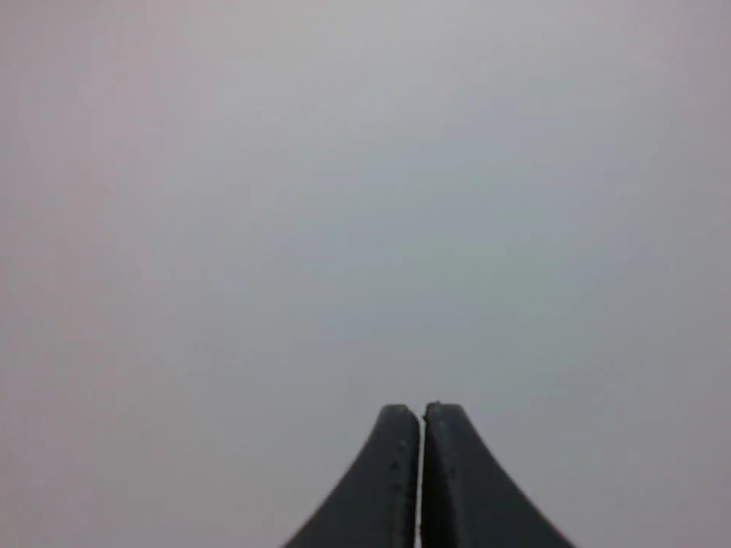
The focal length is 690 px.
Is the separation between the spot at (566, 170) and the camera under 22 cm?
[A] No [B] Yes
A

Is the gap between the camera and the spot at (590, 68) smaller than 20 cm?
[A] Yes [B] No
B

camera to the spot at (129, 21) distance pls
[A] 41.1 cm [B] 24.5 cm
A

depth of the spot at (30, 126)
[A] 59.3 cm [B] 85.7 cm [C] 28.4 cm [D] 41.0 cm
D

i need the depth for the spot at (312, 271)
[A] 17.9 cm [B] 82.7 cm [C] 38.5 cm
C

Could you work out the distance between the spot at (129, 21) and the spot at (30, 126)?
[A] 13.9 cm [B] 5.0 cm [C] 8.3 cm
C

How far is the spot at (0, 193) from me, looking through this camera?
[A] 58.9 cm [B] 40.7 cm [C] 85.2 cm [D] 123.1 cm
B

Calculate the distance from the spot at (566, 170) to the spot at (0, 193).
[A] 7.7 cm [B] 15.7 cm [C] 65.1 cm [D] 32.0 cm
D

